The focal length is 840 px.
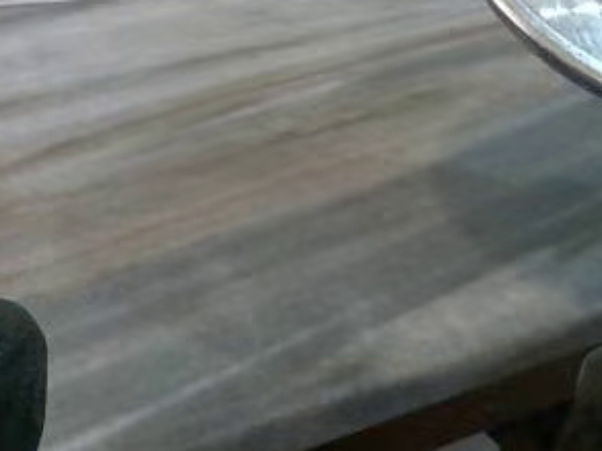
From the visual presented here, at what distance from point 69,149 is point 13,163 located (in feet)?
0.063

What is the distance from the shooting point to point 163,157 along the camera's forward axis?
279 millimetres

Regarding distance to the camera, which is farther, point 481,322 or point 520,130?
point 520,130

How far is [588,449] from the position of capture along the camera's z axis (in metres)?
0.098

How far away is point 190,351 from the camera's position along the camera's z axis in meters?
0.199

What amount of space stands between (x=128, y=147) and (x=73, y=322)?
93mm

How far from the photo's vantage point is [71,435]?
175 millimetres

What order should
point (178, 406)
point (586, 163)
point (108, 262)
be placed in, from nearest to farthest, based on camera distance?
1. point (178, 406)
2. point (108, 262)
3. point (586, 163)

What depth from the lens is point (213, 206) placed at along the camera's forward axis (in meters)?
0.254

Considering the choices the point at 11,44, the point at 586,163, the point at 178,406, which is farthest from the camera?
the point at 11,44

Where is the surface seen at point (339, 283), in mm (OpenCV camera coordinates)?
(10, 16, 224)

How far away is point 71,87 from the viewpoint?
0.323 m

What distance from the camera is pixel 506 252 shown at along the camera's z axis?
0.784 feet

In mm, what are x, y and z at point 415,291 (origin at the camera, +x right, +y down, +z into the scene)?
(30, 18, 223)

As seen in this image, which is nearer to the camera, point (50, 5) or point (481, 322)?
point (481, 322)

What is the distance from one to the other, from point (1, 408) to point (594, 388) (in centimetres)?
6.7

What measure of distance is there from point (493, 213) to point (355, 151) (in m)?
0.054

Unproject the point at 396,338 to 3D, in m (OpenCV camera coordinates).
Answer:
(0.023, 0.028, 0.207)

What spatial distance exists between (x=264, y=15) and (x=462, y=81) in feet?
0.342

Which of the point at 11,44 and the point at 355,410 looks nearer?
the point at 355,410

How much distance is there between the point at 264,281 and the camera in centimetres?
22.3

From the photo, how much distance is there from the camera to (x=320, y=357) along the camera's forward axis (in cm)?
20.0

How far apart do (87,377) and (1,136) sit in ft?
0.426
